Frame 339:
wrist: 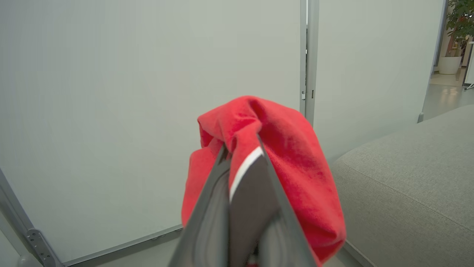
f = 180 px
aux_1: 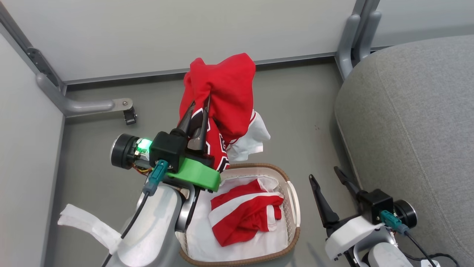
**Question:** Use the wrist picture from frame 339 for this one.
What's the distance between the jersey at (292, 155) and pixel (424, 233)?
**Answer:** 45.1 centimetres

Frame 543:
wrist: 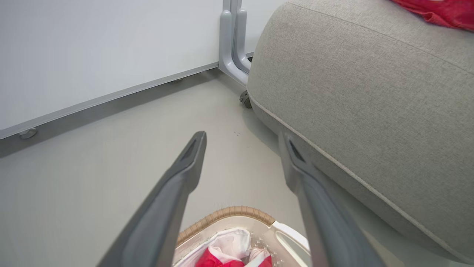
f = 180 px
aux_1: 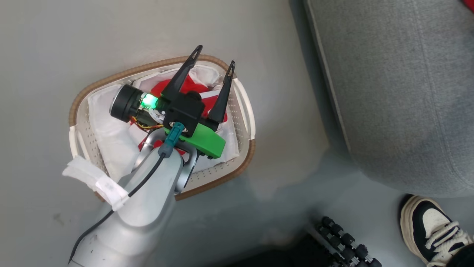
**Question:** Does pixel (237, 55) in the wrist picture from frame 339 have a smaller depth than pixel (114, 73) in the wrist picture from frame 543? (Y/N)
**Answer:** N

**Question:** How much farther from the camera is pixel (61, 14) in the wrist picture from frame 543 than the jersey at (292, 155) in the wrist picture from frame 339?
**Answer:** 19.8 centimetres

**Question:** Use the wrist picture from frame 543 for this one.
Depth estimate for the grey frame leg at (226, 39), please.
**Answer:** 57.3 centimetres

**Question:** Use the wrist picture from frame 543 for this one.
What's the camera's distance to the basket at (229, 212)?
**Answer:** 22.0 centimetres

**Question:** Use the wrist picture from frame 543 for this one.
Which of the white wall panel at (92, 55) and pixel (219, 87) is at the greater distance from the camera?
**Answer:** pixel (219, 87)

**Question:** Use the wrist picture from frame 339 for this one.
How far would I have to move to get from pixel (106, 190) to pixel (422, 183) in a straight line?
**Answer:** 82.3 centimetres

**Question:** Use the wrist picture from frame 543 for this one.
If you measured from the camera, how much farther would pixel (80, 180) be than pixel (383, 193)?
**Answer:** 7.0 centimetres

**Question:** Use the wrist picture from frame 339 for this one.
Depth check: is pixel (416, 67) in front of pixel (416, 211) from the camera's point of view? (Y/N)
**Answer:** N

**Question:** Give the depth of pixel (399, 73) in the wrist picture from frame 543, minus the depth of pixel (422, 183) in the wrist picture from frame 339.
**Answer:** -15.3 centimetres

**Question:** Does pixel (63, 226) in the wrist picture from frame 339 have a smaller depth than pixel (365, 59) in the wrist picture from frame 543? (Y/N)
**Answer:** N

